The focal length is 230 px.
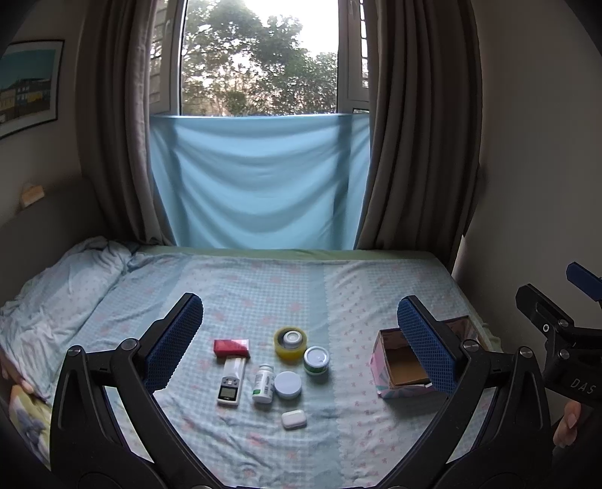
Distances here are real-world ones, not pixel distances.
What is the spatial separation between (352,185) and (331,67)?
63.3cm

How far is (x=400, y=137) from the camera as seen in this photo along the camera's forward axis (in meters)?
0.866

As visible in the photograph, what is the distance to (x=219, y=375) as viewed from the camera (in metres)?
0.522

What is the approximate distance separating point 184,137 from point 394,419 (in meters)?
1.441

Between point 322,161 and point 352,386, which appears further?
point 322,161

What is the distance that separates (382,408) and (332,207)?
987mm

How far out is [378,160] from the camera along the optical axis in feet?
3.058

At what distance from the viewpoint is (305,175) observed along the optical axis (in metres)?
1.155

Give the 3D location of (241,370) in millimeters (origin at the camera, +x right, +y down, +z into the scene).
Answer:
(-164, 379, 532)

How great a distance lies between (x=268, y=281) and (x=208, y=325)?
0.299m

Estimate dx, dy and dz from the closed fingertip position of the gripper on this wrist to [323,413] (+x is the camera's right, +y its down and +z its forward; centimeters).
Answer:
(5.3, 41.1, 30.5)

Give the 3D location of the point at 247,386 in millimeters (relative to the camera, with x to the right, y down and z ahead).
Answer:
(-144, 411, 501)

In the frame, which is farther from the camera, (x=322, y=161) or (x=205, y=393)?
(x=322, y=161)

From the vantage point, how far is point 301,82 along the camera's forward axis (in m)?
0.985

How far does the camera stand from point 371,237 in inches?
43.44

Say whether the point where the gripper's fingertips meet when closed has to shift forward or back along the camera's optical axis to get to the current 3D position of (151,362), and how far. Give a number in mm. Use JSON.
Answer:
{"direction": "back", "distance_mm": 67}

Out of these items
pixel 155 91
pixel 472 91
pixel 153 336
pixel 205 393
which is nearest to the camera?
pixel 153 336

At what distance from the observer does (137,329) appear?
606mm

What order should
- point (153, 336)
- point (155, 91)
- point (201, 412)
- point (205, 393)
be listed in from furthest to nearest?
point (155, 91)
point (205, 393)
point (201, 412)
point (153, 336)

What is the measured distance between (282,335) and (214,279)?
1.314 feet

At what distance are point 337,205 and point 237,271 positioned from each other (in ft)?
2.055

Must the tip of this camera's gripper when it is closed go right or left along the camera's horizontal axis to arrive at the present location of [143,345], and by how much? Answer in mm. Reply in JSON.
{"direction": "left", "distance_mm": 62}

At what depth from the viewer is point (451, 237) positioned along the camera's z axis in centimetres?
101.5

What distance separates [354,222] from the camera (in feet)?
4.050

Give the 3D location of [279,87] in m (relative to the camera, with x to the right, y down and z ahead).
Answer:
(-0.112, -0.714, 0.995)

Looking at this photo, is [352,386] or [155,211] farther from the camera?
[155,211]

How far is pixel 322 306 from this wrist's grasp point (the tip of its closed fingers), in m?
0.684
